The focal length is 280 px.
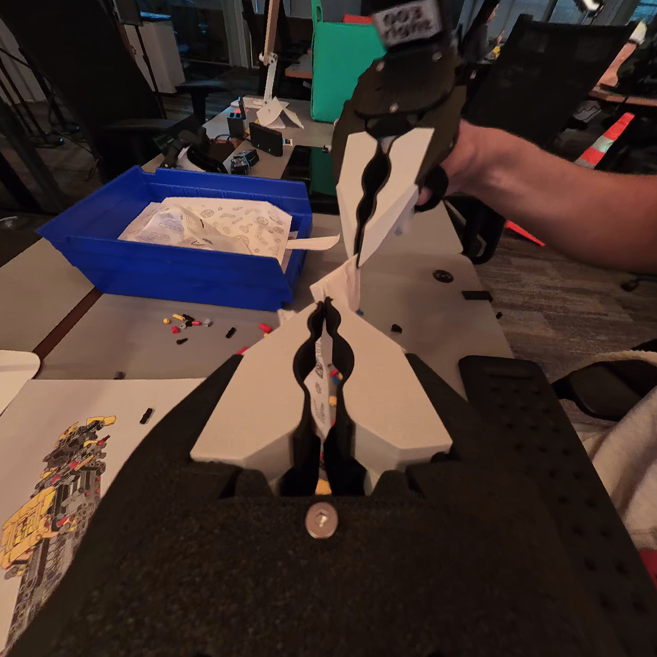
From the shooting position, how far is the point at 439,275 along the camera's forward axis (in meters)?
0.476

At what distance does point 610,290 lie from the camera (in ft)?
5.406

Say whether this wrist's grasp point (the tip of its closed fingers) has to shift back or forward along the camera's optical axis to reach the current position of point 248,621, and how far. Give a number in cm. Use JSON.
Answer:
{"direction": "back", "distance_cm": 11.4}

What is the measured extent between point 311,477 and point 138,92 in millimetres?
1503

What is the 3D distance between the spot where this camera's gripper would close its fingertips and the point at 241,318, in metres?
0.261

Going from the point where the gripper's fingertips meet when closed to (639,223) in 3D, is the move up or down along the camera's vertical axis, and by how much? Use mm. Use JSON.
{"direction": "up", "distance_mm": 91}

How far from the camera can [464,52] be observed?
11.273 ft

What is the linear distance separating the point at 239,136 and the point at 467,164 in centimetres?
91.6

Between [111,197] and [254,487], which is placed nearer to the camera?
[254,487]

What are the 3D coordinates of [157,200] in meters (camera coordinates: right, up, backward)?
(-0.300, 0.226, -0.485)

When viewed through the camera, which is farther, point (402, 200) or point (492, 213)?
point (492, 213)

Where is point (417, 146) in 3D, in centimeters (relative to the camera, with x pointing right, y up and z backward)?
(6.0, 12.3, -18.6)

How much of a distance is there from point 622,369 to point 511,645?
0.516m

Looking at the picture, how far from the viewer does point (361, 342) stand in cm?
10.2

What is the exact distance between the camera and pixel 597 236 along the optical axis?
0.289 meters

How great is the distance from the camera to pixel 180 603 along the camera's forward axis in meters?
0.041

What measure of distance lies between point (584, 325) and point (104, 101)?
7.414 ft

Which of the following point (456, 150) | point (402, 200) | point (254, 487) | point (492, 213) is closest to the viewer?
point (254, 487)

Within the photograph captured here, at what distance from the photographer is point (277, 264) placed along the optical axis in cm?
31.5

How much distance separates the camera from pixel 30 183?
2.003m

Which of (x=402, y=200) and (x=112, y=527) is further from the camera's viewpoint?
(x=402, y=200)

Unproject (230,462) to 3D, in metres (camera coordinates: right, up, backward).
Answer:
(-0.023, -0.031, -0.063)

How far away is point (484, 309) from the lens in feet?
1.404

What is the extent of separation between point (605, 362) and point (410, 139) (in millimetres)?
439

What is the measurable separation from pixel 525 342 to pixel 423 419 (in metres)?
1.557

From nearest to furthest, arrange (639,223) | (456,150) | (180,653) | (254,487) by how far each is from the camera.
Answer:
(180,653), (254,487), (456,150), (639,223)

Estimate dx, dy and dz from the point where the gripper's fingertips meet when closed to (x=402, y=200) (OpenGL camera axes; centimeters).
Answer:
(5.0, 7.2, -3.2)
